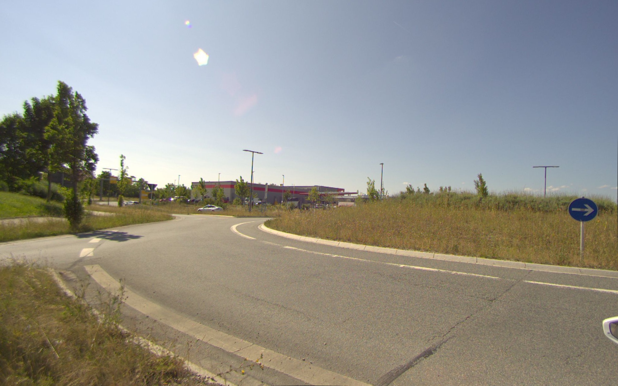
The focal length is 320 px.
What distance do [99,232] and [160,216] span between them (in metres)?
9.86

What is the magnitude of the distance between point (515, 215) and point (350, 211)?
23.7 ft

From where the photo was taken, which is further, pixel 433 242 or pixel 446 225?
pixel 446 225

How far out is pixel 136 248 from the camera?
329 inches

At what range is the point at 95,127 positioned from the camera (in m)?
14.1

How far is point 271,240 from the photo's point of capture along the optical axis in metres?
10.5

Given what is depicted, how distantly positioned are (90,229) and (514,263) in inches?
583

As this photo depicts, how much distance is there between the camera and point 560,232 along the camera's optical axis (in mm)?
10182

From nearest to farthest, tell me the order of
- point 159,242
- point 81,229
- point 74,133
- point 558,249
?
1. point 558,249
2. point 159,242
3. point 81,229
4. point 74,133

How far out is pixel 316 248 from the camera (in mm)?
9167

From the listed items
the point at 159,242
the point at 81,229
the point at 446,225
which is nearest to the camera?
the point at 159,242

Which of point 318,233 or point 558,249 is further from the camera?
point 318,233

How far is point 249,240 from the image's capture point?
10.4 m

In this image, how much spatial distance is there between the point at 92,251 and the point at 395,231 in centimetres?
915

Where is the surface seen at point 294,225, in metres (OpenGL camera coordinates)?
(-0.73, -1.24, -13.42)

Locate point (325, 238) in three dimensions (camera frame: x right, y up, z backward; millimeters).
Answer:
(460, -1375, -10589)

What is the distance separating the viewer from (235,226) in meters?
15.4

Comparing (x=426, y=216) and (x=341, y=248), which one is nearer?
(x=341, y=248)

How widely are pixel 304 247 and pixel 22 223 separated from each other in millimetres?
9781

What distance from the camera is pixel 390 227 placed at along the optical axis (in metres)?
12.3

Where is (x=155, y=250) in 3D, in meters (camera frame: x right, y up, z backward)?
(-3.97, -1.36, -8.06)

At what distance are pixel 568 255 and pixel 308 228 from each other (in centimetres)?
793

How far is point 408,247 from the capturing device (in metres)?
8.94
